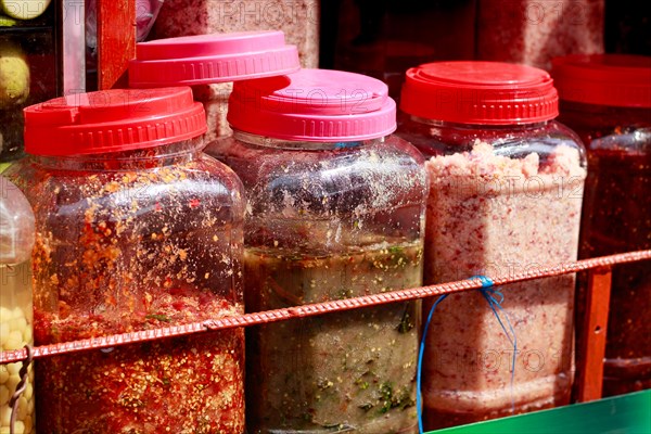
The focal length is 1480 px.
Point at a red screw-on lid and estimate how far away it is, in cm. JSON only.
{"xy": [113, 122], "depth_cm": 94.5}
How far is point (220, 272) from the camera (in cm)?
99.1
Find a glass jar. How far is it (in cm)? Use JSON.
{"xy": [495, 234], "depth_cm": 108.0}
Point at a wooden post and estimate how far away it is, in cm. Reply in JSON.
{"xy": [594, 335], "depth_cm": 113.1}
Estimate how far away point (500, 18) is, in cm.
126.4
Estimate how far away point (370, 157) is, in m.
1.027
